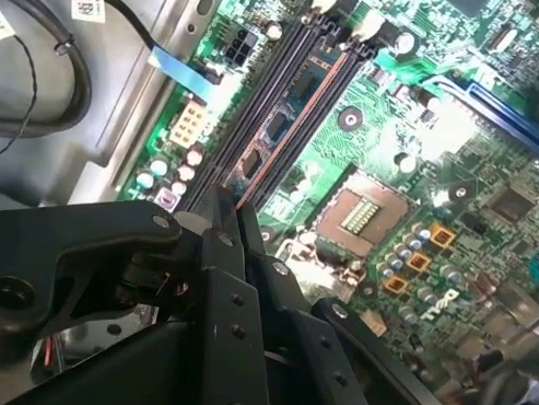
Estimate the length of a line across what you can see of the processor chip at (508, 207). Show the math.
True span ≈ 1.5 cm
Edges: (502, 217), (519, 193)
Apparent span = √((519 − 502)² + (217 − 193)²) = 29 px
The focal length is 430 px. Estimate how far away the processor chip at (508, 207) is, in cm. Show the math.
Depth = focal length × true span ÷ apparent span = 430 × 1.5 ÷ 29 = 22.2 cm
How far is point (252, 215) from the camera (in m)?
0.151
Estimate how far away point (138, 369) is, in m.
0.073
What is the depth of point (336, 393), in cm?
7.6
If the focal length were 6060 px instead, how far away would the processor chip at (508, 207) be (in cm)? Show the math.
Depth = focal length × true span ÷ apparent span = 6060 × 1.5 ÷ 29 = 313.4 cm
